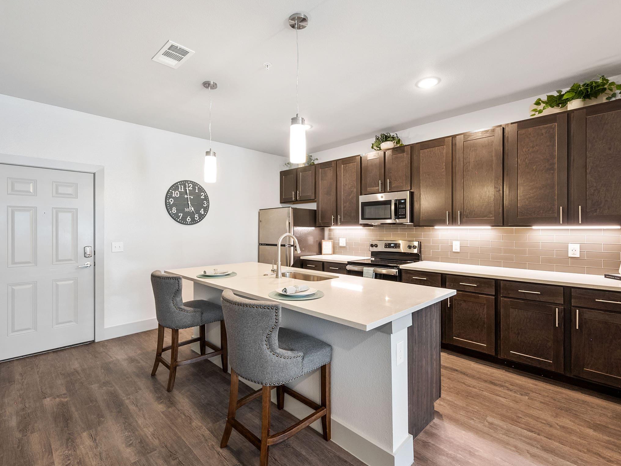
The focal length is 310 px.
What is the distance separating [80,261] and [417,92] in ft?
13.1

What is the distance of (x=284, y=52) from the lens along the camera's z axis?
2.29 metres

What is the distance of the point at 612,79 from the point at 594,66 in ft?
1.18

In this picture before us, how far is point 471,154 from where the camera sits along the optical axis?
327cm

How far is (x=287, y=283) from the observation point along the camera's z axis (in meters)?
2.28

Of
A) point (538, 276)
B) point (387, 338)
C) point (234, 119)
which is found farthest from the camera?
point (234, 119)

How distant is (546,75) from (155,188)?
14.0 feet

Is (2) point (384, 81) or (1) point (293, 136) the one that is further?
(2) point (384, 81)

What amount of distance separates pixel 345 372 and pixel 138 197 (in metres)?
3.33

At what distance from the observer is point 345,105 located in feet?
10.8

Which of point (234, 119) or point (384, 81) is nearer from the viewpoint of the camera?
point (384, 81)

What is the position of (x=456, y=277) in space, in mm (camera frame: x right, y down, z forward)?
(1442, 440, 3111)

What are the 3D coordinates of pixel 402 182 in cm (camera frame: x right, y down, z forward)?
(112, -62, 386)

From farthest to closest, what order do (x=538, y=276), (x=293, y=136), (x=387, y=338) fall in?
(x=538, y=276) > (x=293, y=136) > (x=387, y=338)

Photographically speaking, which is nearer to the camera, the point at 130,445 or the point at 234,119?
the point at 130,445

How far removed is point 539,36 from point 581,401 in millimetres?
2608

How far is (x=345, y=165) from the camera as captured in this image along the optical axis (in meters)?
4.48

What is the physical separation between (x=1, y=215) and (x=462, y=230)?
4812mm

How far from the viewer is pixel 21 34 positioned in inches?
80.3

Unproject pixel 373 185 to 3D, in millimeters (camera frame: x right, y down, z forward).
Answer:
(833, -635, 4137)

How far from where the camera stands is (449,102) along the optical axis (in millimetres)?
3266

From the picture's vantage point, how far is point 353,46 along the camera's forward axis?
2.23 m

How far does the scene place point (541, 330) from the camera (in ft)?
8.65
